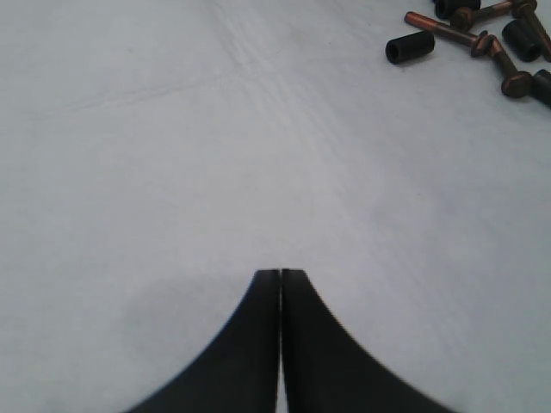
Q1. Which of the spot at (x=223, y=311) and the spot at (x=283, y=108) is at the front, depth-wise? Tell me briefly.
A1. The spot at (x=223, y=311) is in front.

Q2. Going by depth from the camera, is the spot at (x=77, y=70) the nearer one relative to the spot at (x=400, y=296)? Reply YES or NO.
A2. NO

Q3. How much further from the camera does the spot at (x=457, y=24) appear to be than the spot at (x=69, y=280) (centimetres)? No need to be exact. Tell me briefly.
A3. I'd say 15 cm.

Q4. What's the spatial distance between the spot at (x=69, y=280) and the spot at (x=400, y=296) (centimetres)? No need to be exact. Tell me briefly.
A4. approx 16 cm

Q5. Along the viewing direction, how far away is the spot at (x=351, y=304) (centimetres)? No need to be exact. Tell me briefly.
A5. Roughly 21 cm from the viewpoint.

